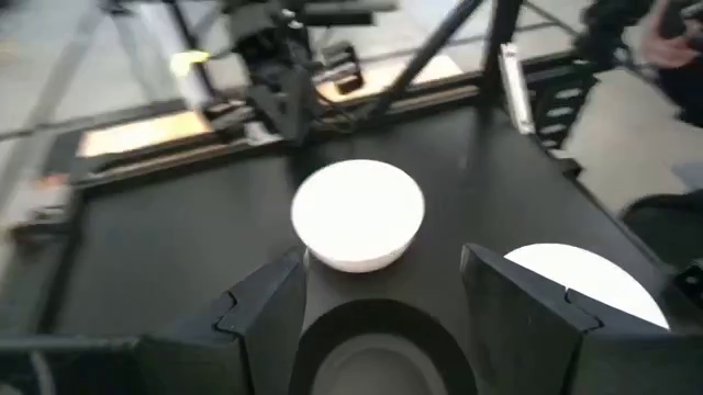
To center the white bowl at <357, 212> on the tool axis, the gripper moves 7 mm left and 123 mm down.
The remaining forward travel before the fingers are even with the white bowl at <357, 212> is 349 mm.
